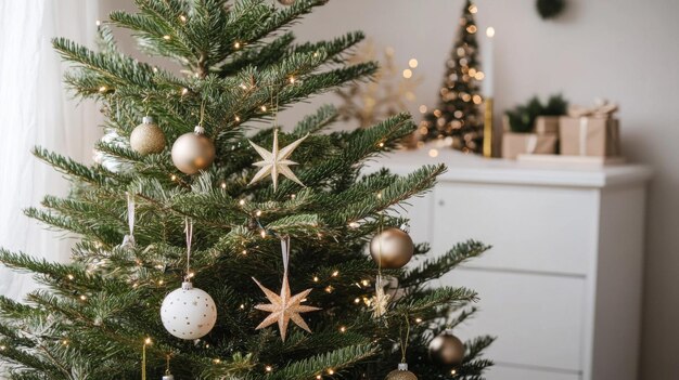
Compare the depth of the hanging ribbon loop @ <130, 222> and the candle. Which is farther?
candle
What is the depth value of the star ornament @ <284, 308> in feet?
6.4
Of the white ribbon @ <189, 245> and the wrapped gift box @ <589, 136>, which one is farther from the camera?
wrapped gift box
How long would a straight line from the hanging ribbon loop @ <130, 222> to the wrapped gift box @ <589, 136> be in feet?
6.3
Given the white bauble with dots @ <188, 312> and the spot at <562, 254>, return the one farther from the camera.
spot at <562, 254>
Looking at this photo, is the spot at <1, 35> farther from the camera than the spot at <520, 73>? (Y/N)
N
